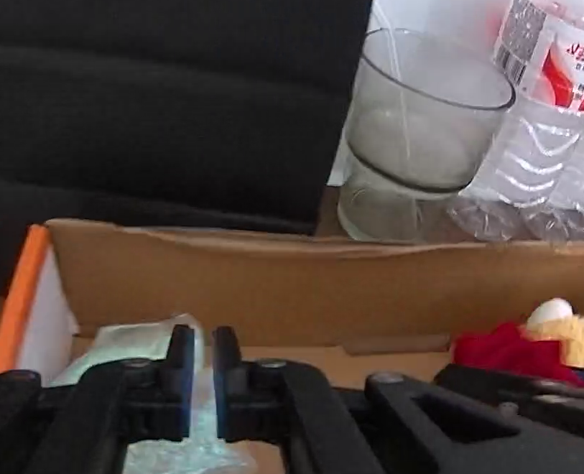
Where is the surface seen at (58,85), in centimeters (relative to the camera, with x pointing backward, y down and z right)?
(-17.3, -5.4, -8.2)

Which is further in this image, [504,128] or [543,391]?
[504,128]

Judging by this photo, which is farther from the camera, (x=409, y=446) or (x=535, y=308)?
(x=535, y=308)

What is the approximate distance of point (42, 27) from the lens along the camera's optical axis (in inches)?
6.21

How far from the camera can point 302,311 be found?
23.3 cm

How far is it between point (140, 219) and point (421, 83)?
16.7cm

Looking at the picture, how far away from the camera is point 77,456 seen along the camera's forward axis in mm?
65

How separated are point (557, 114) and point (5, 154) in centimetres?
27.5

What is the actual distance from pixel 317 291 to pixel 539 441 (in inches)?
6.15

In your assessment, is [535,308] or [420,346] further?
[420,346]

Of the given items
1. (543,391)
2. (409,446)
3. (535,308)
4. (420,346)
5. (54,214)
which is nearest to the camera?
(409,446)

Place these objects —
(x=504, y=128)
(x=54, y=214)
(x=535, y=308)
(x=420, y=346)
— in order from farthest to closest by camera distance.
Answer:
(x=504, y=128)
(x=420, y=346)
(x=535, y=308)
(x=54, y=214)

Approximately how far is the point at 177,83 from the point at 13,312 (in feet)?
0.311

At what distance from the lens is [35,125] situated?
18.4cm

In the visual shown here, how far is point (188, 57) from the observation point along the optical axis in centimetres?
17.0

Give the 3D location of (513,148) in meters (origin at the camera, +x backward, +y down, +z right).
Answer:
(-0.286, -0.048, 0.128)

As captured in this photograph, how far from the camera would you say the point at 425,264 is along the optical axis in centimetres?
22.1

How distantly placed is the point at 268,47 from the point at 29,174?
0.111 m

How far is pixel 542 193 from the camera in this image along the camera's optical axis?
12.16 inches

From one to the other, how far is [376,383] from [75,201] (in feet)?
0.521

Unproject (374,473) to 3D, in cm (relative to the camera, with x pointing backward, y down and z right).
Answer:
(-6.7, 3.2, 1.2)

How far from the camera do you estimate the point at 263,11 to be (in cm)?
15.9

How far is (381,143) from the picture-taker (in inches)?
10.71
